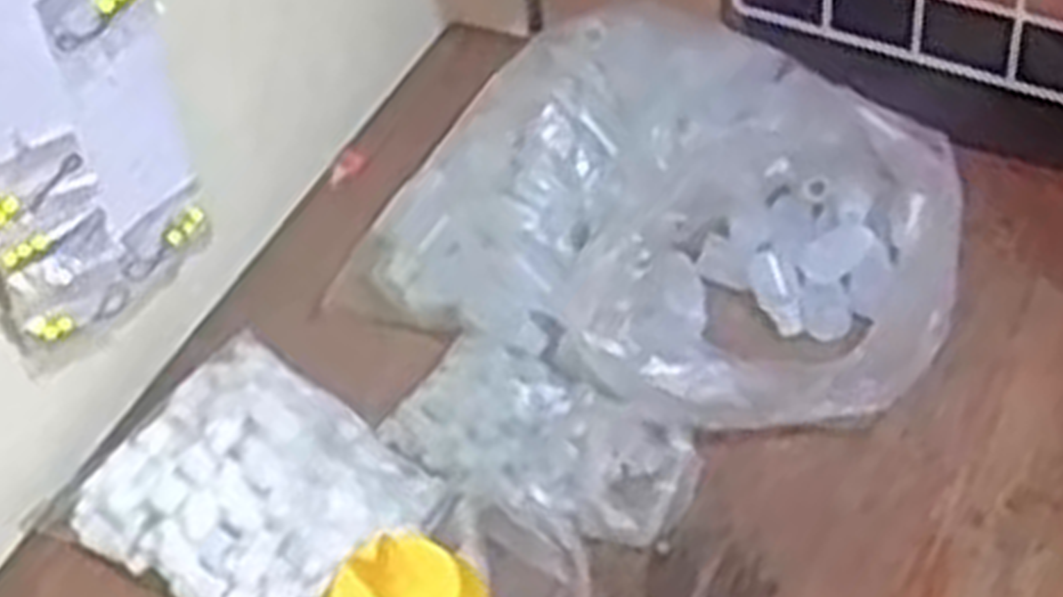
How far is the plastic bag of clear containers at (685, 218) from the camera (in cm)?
88.5
